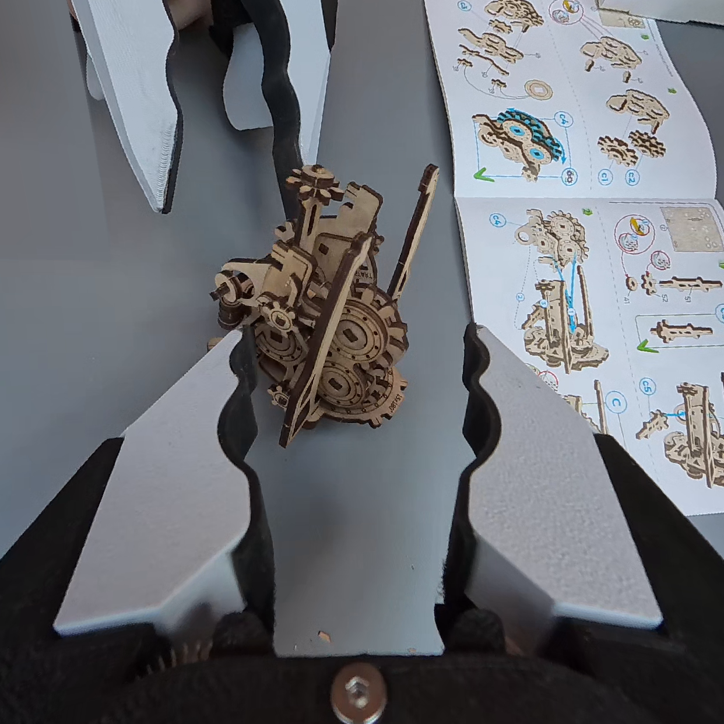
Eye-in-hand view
Input: hey which is further back, pixel x=194, y=445 or pixel x=141, y=628
Output: pixel x=194, y=445
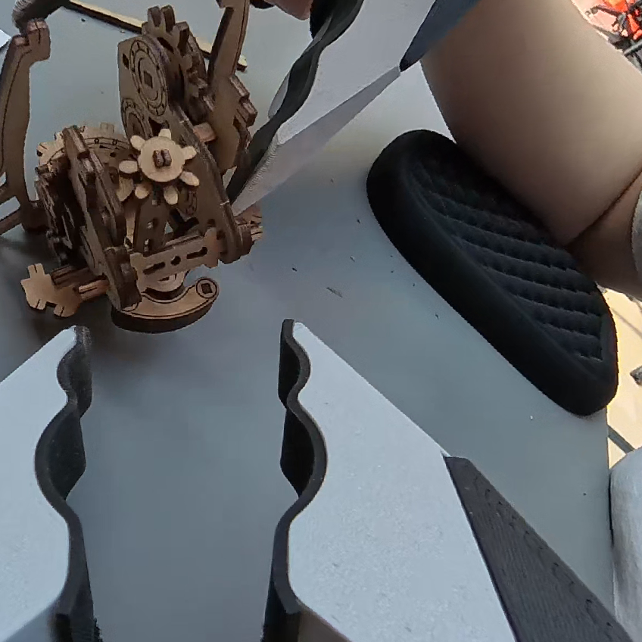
Input: hey which is further back, pixel x=285, y=565 or pixel x=206, y=490
Output: pixel x=206, y=490
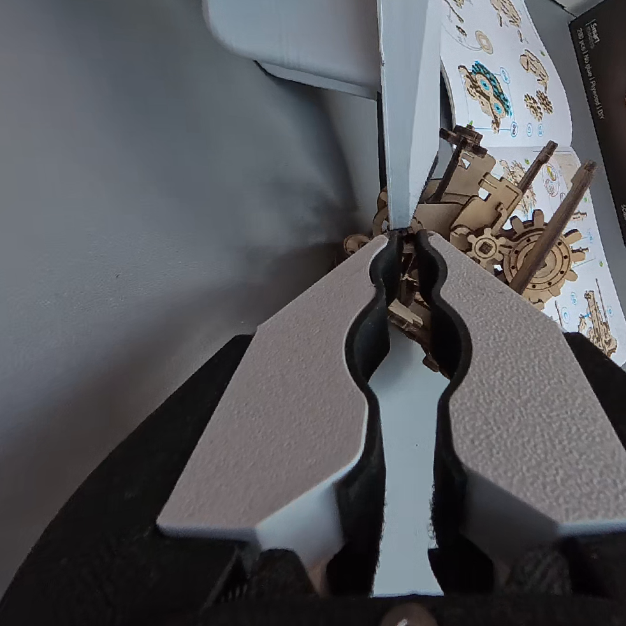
Input: hey which is further back, pixel x=348, y=217 or pixel x=579, y=394
Output: pixel x=348, y=217
